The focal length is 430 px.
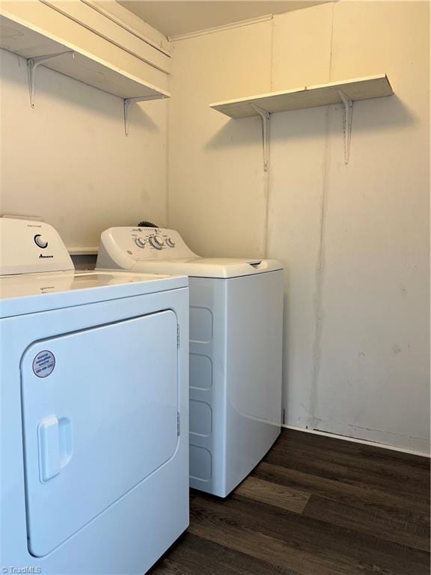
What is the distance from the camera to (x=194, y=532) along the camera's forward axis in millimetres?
1568

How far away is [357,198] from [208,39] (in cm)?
128

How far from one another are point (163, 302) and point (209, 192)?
139 centimetres

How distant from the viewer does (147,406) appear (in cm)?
127

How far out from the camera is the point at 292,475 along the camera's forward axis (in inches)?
77.2

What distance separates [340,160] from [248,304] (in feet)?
3.11

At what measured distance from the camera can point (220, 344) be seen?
66.8 inches

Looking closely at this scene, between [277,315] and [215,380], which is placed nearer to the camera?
[215,380]

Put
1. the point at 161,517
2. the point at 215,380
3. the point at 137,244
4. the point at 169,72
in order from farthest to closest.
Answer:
the point at 169,72, the point at 137,244, the point at 215,380, the point at 161,517

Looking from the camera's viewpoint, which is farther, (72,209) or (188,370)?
(72,209)

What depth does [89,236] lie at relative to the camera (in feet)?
6.89

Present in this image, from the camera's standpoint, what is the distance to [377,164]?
6.95 ft

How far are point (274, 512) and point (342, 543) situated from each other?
28 centimetres

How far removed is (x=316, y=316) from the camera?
2.32 m

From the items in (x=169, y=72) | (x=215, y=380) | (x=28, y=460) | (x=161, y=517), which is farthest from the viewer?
(x=169, y=72)

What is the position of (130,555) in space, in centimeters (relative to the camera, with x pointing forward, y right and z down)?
(125, -25, 78)

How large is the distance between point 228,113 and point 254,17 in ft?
1.73

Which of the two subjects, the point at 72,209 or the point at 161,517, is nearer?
the point at 161,517

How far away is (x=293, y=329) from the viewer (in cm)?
239

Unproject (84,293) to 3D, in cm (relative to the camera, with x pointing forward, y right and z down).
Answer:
(103, -32, 1)

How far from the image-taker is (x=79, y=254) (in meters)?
2.04

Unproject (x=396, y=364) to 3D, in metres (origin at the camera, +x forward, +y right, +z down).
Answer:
(2.15, 0.91, 0.39)

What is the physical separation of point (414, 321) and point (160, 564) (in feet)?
5.04
